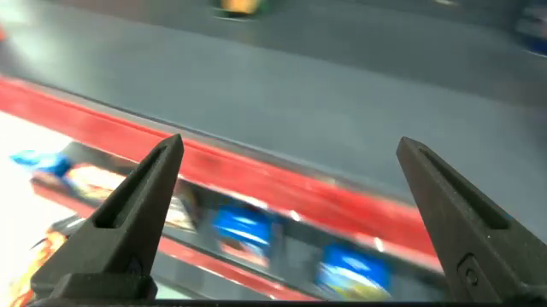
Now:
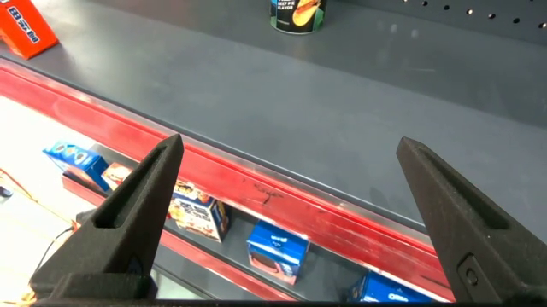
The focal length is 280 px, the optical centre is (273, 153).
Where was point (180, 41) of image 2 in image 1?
[130, 33]
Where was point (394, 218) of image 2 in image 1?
[324, 175]
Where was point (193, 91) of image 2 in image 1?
[141, 77]
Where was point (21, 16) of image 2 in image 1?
out of view
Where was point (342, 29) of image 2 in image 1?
[285, 14]
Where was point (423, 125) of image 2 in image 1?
[355, 94]
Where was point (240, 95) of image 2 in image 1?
[186, 77]
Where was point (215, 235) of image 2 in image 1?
[187, 226]
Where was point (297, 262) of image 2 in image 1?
[268, 243]
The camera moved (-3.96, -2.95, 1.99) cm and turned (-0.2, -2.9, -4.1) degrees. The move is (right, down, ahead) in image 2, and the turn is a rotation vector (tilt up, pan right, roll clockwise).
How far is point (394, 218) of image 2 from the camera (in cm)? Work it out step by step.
Same point in image 1: (324, 175)
Lens distortion: small
With the camera's turn undone = (324, 175) rotated by (0.2, 2.9, 4.1) degrees = (337, 178)
Disparity in x = 337 − 394 = -57 px
Pixels from centre = 337 − 273 = 64 px
Depth = (focal length × move right − pixels from centre × move ahead) / disparity = (280 × (-3.96) − 64 × 1.99) / (-57) = (-1108.8 − 127.36) / (-57) = -1236.16 / (-57) = 21.7 cm
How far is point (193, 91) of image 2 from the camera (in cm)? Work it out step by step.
Same point in image 1: (141, 77)
Lens distortion: small
With the camera's turn undone = (141, 77) rotated by (0.2, 2.9, 4.1) degrees = (163, 69)
Disparity in x = 163 − 193 = -30 px
Pixels from centre = 163 − 273 = -110 px
Depth = (focal length × move right − pixels from centre × move ahead) / disparity = (280 × (-3.96) − (-110) × 1.99) / (-30) = (-1108.8 − (-218.9)) / (-30) = -889.9 / (-30) = 29.7 cm
